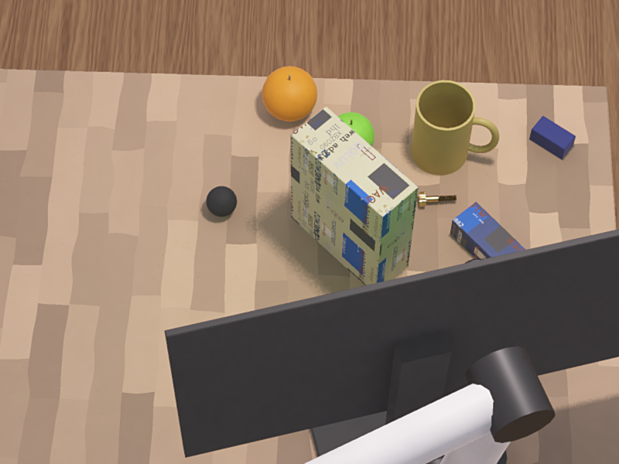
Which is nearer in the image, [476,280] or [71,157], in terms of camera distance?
[476,280]

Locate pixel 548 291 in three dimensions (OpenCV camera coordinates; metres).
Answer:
(0.252, 0.063, 1.795)

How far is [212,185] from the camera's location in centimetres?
221.9

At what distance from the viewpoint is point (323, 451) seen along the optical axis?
2.035 metres

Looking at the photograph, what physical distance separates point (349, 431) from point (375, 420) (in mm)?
35

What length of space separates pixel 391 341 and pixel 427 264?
373mm

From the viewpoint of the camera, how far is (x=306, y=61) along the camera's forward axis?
134.26 inches

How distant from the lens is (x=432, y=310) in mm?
1762

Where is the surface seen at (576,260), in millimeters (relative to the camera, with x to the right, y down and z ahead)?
(274, 29, 1742)

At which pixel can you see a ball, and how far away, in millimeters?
(221,201), 2165 millimeters

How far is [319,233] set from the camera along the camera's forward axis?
2156 millimetres

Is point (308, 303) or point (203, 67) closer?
point (308, 303)

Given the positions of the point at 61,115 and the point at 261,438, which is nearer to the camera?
the point at 261,438

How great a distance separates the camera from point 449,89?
2.177 meters

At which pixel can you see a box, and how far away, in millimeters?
[351, 199], 2002 millimeters

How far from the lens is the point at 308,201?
211.4cm

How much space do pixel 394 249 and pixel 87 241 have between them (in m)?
0.401

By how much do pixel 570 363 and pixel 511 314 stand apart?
7.94 inches

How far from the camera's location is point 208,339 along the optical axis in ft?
5.536
